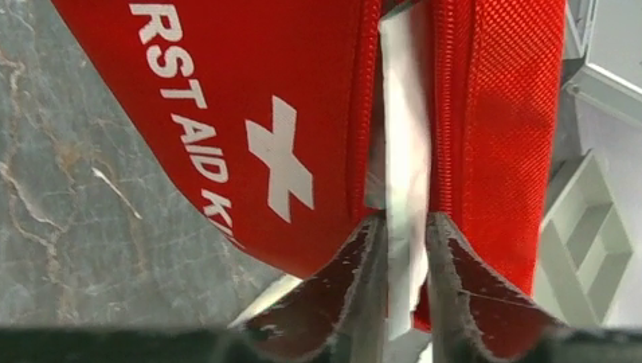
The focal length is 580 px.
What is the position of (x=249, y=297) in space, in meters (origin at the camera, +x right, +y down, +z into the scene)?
(-0.039, 0.066, 0.347)

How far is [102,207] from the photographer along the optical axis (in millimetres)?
305

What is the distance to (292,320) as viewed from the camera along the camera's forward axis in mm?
82

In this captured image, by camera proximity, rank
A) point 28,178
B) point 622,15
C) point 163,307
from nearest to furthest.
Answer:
1. point 28,178
2. point 163,307
3. point 622,15

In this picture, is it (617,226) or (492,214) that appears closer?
(492,214)

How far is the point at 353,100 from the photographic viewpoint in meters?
0.132

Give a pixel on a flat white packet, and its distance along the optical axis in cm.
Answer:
[403,129], 12.6 cm

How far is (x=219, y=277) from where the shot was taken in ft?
1.111

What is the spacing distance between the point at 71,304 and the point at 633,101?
0.427 m

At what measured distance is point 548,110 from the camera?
0.125 metres

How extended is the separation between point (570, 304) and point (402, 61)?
516 mm

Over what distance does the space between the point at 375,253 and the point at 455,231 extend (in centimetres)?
2.2

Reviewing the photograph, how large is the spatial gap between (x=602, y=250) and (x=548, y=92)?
597mm

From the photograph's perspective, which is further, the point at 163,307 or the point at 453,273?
the point at 163,307

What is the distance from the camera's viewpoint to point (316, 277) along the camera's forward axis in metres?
0.101

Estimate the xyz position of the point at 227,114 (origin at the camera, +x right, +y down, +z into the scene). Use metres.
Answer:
(-0.024, -0.018, 0.161)

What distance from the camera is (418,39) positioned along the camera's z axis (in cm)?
11.8

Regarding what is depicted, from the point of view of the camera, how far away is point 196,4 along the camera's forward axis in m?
0.141
